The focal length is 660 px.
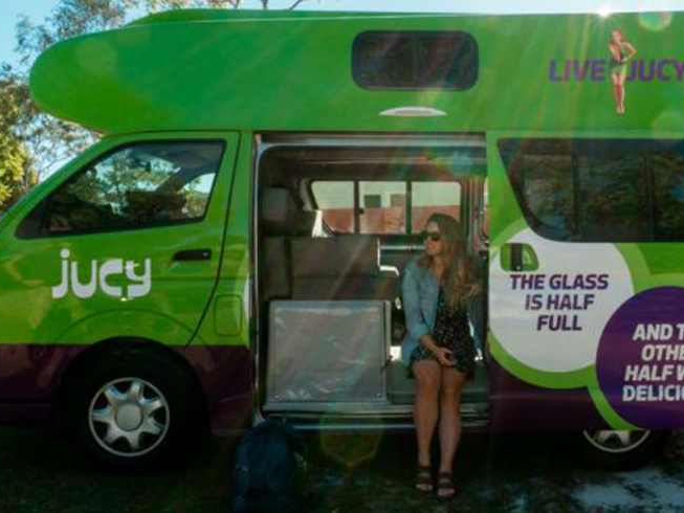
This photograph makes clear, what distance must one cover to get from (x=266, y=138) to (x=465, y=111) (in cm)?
120

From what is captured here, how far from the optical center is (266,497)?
11.6ft

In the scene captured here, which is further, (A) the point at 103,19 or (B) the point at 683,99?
(A) the point at 103,19

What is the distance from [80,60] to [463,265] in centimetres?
262

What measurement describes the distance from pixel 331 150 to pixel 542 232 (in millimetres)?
1450

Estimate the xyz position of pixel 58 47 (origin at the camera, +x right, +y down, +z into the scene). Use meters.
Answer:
(-1.72, -1.27, 4.05)

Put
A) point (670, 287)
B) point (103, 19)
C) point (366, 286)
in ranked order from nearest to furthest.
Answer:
point (670, 287) < point (366, 286) < point (103, 19)

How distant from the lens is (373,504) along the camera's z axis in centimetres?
378

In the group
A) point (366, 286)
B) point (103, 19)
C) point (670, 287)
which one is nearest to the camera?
point (670, 287)

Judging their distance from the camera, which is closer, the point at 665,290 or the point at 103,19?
the point at 665,290

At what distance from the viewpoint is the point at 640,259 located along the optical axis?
3.84m

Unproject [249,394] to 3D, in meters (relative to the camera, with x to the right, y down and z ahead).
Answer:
(-0.55, 0.83, 4.01)

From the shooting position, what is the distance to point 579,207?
154 inches

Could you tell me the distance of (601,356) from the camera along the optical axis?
3891mm

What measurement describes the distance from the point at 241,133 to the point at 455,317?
170cm

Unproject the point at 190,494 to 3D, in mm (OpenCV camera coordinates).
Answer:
(-891, 1400, 3916)

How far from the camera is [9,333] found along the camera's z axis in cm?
396

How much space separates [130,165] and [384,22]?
68.8 inches

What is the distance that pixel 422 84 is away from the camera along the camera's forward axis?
3948 millimetres

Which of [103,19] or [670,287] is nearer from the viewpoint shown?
[670,287]

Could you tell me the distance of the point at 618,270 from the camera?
12.6 ft

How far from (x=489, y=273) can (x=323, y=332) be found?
114cm

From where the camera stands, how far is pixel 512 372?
3.93 m
